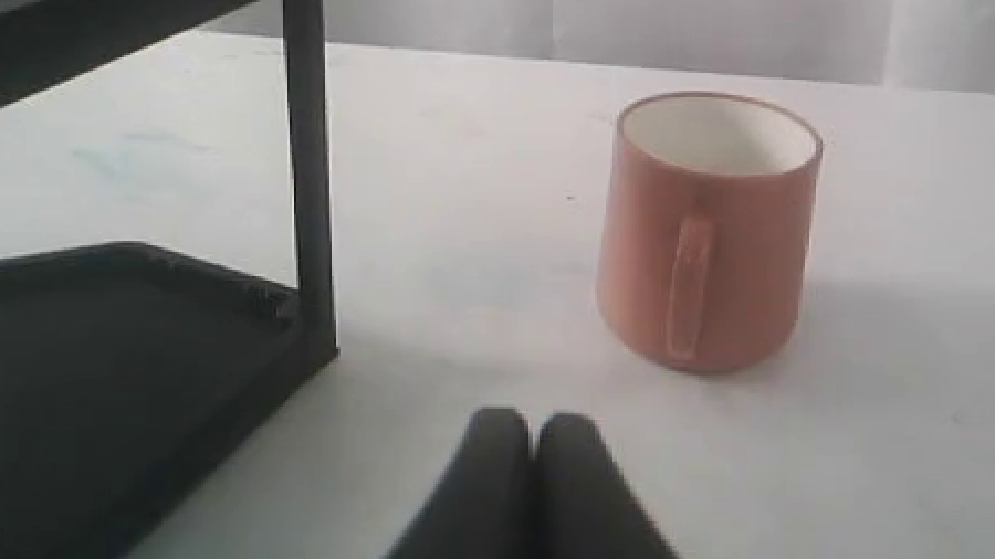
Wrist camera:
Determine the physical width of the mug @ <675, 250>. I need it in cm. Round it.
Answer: ~8 centimetres.
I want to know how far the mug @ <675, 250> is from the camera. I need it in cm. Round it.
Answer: ~41 centimetres.
